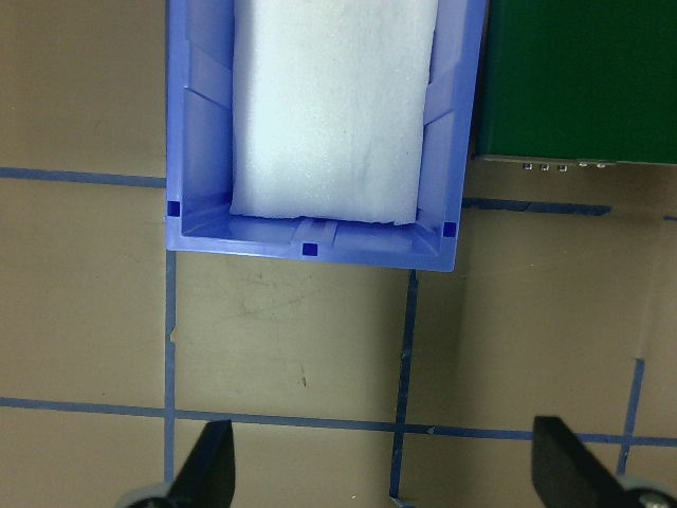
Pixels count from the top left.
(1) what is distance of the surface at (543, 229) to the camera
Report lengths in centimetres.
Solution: Roughly 47 centimetres.
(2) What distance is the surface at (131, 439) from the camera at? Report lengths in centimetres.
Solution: Roughly 51 centimetres.
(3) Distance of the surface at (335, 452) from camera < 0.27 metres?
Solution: No.
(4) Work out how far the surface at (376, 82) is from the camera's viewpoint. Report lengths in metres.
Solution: Roughly 0.42 metres.
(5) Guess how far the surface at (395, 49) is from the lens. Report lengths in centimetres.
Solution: Roughly 42 centimetres.
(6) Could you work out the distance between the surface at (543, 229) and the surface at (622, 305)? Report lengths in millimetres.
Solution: Roughly 114 millimetres.
